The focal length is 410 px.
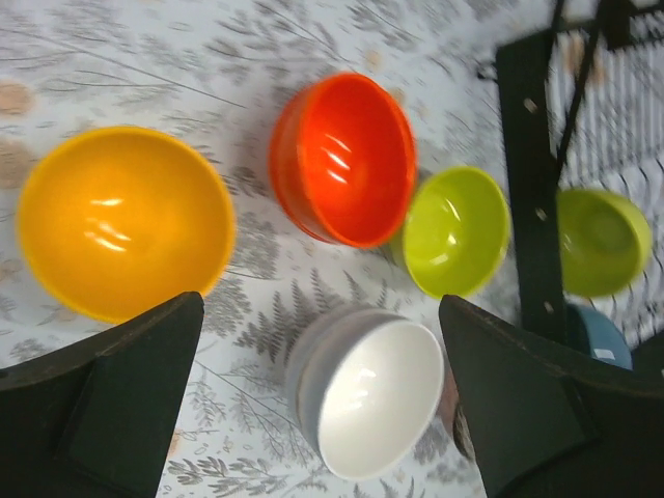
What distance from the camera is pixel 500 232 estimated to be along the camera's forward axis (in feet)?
1.18

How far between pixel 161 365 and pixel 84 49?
232 mm

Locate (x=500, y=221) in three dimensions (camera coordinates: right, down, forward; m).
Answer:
(0.156, -0.028, 0.357)

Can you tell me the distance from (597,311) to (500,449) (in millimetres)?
382

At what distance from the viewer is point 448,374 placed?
0.39m

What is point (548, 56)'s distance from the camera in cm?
31.6

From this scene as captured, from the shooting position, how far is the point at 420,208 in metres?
0.36

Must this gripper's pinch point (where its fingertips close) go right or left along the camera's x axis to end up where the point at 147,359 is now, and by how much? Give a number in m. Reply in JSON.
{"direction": "left", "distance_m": 0.044}

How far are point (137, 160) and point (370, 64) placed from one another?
20.0 centimetres

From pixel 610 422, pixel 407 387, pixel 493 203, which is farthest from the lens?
pixel 493 203

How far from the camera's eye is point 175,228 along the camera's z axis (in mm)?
267

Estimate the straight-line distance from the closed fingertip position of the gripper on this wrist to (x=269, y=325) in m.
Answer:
0.19

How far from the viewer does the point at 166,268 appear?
0.858 ft

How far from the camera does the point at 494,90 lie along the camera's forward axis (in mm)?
390

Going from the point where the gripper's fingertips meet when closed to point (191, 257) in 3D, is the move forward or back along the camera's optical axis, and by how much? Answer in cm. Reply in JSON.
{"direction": "forward", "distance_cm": 11.0}

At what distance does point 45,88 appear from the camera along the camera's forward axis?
24.4 cm

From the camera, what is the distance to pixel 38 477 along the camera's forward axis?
6.9cm

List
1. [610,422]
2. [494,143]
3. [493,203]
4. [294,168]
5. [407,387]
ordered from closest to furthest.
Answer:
1. [610,422]
2. [294,168]
3. [407,387]
4. [493,203]
5. [494,143]

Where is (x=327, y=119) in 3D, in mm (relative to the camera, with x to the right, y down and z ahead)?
(2, -91, 279)

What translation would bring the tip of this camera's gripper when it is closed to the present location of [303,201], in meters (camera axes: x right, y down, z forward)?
(-0.010, -0.047, 0.084)

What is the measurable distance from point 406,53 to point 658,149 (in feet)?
1.33

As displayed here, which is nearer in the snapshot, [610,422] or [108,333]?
[610,422]

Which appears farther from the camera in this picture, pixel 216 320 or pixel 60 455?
pixel 216 320

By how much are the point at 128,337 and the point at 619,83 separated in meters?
0.58

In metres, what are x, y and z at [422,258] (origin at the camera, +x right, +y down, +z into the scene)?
(0.091, 0.006, 0.376)

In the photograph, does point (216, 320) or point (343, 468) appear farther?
point (216, 320)

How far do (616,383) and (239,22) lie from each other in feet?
1.00
